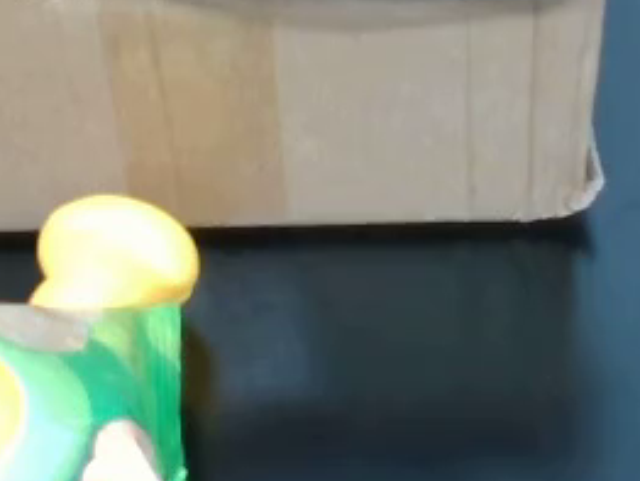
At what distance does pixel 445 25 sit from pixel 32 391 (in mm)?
165

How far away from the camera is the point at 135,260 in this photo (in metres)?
0.444

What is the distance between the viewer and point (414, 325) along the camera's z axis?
0.461 meters

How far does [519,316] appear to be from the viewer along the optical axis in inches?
18.22

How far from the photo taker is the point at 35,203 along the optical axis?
497mm

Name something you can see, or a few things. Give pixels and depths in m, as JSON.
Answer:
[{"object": "yellow duck", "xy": [113, 250], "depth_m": 0.444}]

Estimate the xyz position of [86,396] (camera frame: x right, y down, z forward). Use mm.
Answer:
(-56, 38, 362)

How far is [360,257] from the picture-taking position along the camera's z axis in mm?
488

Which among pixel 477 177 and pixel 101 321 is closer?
pixel 101 321

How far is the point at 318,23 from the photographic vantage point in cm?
44.1

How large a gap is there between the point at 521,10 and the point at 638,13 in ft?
0.590

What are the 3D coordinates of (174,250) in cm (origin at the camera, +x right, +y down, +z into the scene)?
(-4.4, 0.3, 45.0)

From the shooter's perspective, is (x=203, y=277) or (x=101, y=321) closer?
(x=101, y=321)

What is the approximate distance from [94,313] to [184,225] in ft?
0.316

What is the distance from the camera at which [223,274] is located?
1.593ft

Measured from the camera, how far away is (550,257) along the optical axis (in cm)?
48.4

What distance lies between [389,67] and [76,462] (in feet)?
0.548
